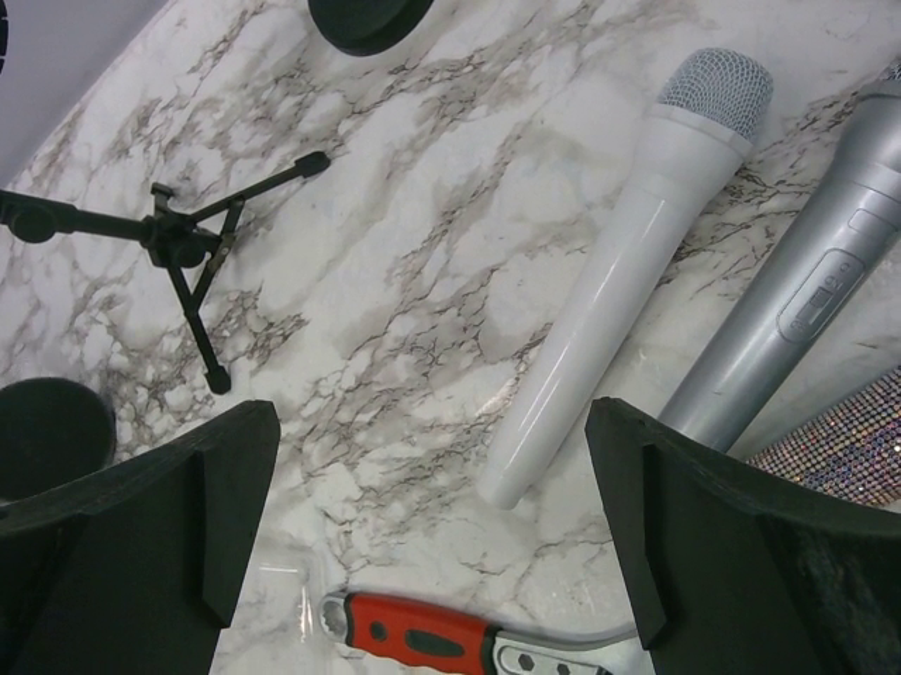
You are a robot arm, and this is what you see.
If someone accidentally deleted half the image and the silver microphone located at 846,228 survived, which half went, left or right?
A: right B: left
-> B
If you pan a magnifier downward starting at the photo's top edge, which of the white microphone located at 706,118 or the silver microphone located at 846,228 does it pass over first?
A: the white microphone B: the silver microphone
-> A
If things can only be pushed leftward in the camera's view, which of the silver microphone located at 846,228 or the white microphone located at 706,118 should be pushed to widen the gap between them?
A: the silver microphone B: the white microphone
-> B
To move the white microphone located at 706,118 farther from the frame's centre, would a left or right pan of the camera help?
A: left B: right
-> A
